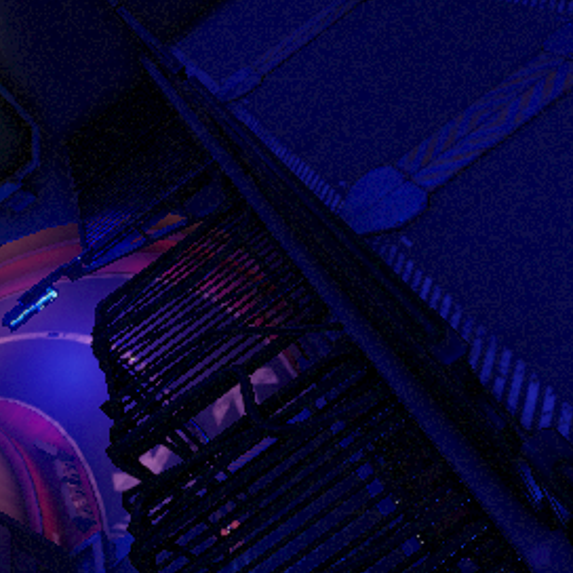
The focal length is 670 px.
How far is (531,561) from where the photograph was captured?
2782 mm

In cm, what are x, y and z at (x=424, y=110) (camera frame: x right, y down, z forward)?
(136, -162, 676)

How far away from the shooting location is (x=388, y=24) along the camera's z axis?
8855mm

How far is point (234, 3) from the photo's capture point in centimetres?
1387

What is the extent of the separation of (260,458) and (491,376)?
1875mm

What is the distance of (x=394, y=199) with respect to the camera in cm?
585

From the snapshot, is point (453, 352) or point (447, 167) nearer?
point (453, 352)

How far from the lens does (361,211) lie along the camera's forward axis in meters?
6.00

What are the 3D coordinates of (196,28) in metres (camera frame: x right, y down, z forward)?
(-1.59, -4.71, 14.11)

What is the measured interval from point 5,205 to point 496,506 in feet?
42.8

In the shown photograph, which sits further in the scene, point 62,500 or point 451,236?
point 62,500

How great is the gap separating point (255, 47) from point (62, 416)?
1079 inches

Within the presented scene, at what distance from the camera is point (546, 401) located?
3.55 meters

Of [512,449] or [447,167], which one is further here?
[447,167]

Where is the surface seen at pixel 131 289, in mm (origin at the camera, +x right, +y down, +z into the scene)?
(-1774, 114, 8244)

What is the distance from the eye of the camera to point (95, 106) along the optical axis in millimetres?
14723

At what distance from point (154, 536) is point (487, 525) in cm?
249

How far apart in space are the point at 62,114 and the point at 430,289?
1166cm

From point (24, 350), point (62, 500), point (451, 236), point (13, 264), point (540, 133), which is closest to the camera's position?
point (451, 236)

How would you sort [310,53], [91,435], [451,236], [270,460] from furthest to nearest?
1. [91,435]
2. [310,53]
3. [451,236]
4. [270,460]

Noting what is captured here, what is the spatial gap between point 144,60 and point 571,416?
12.3 meters

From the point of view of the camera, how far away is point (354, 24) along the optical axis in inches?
374

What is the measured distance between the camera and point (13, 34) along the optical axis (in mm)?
13873
